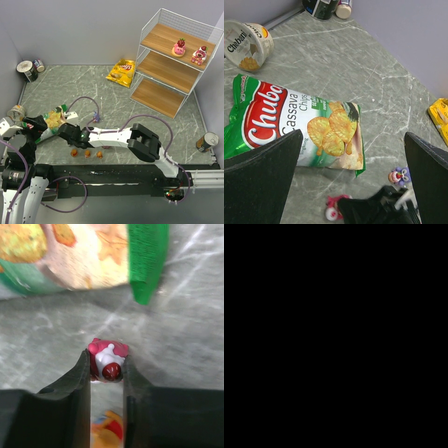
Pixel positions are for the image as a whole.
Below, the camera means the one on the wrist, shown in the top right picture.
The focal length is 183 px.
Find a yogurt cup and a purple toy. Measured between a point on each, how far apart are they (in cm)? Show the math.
Yogurt cup: pixel (244, 43), depth ≈ 34.0 cm
Purple toy: pixel (400, 176), depth ≈ 45.1 cm
Gap in the image plane ≈ 42.9 cm
Depth gap = 45.1 − 34.0 = 11.1 cm
Straight-line distance = √(gap in the image plane² + depth gap²) = √(42.9² + 11.1²) = 44.3 cm
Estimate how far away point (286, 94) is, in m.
0.318
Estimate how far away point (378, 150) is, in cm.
48.7
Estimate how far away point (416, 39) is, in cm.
66.1
